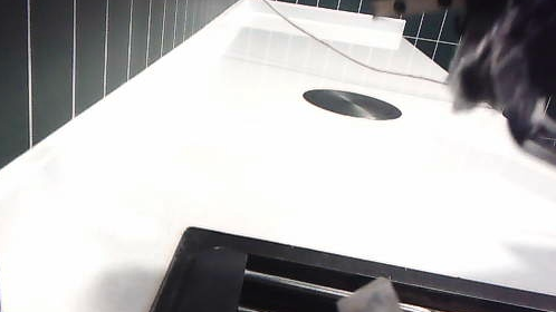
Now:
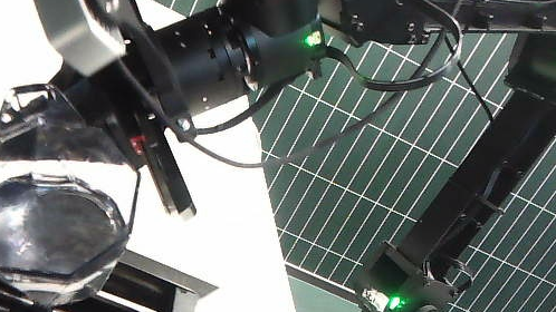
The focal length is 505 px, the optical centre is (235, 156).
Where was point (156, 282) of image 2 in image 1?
out of view
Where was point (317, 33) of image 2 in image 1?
out of view
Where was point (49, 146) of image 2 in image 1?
out of view
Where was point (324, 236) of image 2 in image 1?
hidden
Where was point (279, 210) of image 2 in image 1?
hidden
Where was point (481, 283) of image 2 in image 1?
out of view
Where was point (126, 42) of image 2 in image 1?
out of view
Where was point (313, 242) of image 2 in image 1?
hidden
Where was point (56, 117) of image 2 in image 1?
out of view
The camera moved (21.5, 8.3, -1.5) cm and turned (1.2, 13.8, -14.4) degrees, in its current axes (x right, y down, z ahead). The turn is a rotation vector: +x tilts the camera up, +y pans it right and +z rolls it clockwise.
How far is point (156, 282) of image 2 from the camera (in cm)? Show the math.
Match in image 1: out of view, so can't triangulate
Depth by eye ≈ 43.5 cm
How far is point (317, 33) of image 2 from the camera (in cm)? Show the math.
Match in image 1: out of view, so can't triangulate
Depth by eye ≈ 30.0 cm
